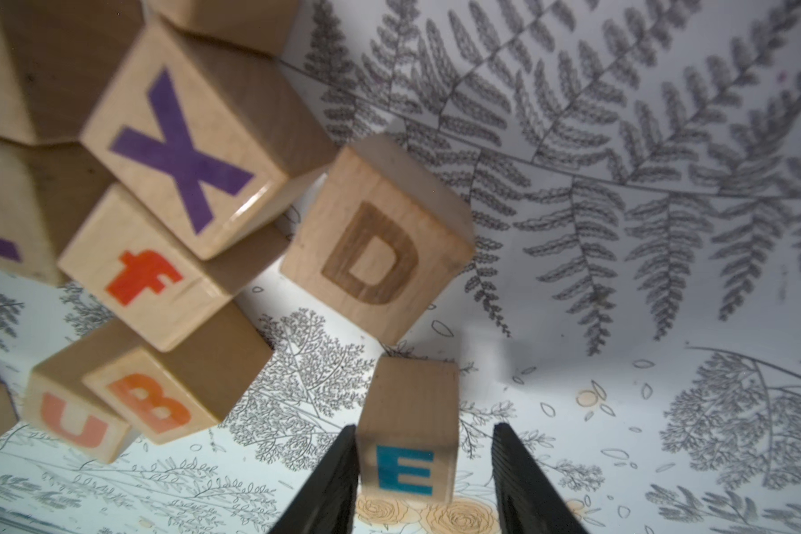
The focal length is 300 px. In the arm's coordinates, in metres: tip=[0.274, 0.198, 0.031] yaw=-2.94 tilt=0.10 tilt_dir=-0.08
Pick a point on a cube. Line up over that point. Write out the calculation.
Cube: at (407, 432)
Spot straight below the gripper: (424, 441)
Offset right in the picture ≈ -0.003 m
Offset up in the picture ≈ 0.013 m
Picture right, in the arm's axes = (cos(yaw), sin(yaw)) = (cos(-2.94), sin(-2.94)) = (-0.980, -0.200)
Picture up, in the arm's axes = (-sin(yaw), cos(yaw)) = (0.200, -0.980)
Move = offset right × picture right + offset up × picture up = -0.003 × (-0.980, -0.200) + 0.013 × (0.200, -0.980) = (0.006, -0.012) m
Goal = tip + move = (0.274, 0.198) + (0.006, -0.012) = (0.280, 0.186) m
Distance to move = √(0.006² + (-0.012)²) = 0.013 m
Lined up to begin with (within 0.02 m)? 0.013 < 0.02, so yes
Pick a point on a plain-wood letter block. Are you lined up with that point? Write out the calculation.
Plain-wood letter block: at (202, 129)
Spot straight below the gripper: (424, 441)
Offset right in the picture ≈ -0.038 m
Offset up in the picture ≈ 0.084 m
Picture right, in the arm's axes = (cos(yaw), sin(yaw)) = (cos(-2.94), sin(-2.94)) = (-0.980, -0.200)
Picture up, in the arm's axes = (-sin(yaw), cos(yaw)) = (0.200, -0.980)
Move = offset right × picture right + offset up × picture up = -0.038 × (-0.980, -0.200) + 0.084 × (0.200, -0.980) = (0.054, -0.075) m
Goal = tip + move = (0.274, 0.198) + (0.054, -0.075) = (0.328, 0.123) m
Distance to move = √(0.054² + (-0.075)²) = 0.092 m
Lined up (within 0.02 m)? 0.092 ≥ 0.02, so no
